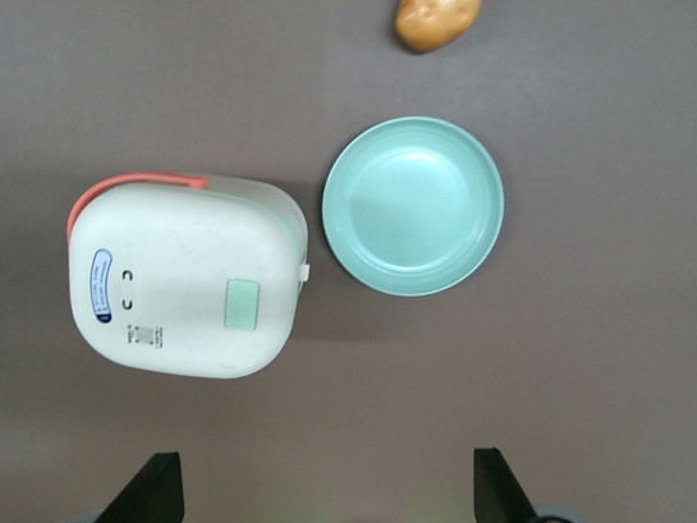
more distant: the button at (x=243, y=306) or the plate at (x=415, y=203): the plate
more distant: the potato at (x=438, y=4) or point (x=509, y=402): point (x=509, y=402)
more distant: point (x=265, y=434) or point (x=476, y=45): point (x=265, y=434)
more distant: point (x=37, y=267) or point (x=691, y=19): point (x=37, y=267)
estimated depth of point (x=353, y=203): 56.5cm
